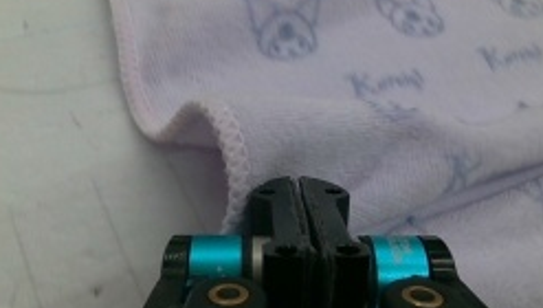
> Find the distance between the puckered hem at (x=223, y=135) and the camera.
3.9 inches
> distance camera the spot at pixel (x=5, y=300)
3.7 inches
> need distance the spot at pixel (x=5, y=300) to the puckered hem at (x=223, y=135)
2.3 inches
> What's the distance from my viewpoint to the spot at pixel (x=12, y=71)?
5.1 inches
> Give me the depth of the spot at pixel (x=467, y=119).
5.9 inches
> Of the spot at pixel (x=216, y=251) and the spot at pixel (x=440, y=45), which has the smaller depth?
the spot at pixel (x=216, y=251)
